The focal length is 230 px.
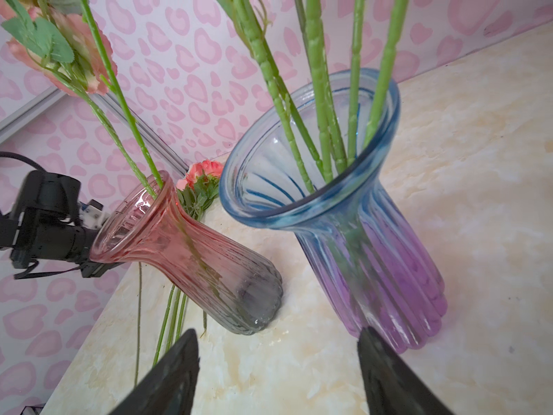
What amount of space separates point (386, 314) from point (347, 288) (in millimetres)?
41

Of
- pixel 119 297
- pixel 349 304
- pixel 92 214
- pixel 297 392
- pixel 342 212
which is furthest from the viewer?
pixel 119 297

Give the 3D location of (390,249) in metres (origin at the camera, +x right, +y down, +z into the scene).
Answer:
(0.072, 0.025, 0.148)

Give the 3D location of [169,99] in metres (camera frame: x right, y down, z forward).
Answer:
(-0.327, -0.308, 0.710)

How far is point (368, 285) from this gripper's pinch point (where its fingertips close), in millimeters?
90

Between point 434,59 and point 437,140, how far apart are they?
0.23 meters

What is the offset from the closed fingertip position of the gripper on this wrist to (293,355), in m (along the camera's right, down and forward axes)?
(0.021, 0.115, 0.183)

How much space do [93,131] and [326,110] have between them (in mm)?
868

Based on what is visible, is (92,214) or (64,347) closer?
(92,214)

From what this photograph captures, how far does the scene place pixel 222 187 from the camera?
13.3 cm

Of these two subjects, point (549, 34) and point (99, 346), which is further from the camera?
point (99, 346)

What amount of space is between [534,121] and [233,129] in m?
0.65

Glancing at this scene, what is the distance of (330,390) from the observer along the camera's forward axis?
237 mm

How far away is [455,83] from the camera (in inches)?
15.17

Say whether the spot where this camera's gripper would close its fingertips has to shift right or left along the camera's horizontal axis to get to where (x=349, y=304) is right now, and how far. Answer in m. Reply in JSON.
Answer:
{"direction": "right", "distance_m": 0.056}

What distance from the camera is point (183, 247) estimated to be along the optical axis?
0.767 feet

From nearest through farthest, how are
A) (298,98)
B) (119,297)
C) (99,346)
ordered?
(298,98) < (99,346) < (119,297)

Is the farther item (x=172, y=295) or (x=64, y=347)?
(x=64, y=347)

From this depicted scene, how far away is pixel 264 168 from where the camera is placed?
0.16 metres

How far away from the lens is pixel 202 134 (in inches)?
30.80

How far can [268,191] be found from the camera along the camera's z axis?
15.3 cm

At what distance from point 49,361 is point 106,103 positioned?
692 mm

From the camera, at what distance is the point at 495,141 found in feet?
0.96

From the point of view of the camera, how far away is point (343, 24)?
45.5 cm

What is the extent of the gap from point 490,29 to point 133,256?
0.63 m

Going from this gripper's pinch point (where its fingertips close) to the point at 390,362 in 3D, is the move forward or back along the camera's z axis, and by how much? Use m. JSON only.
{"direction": "back", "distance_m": 0.022}

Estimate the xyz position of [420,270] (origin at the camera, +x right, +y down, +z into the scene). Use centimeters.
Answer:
(10.4, 4.3, 16.8)
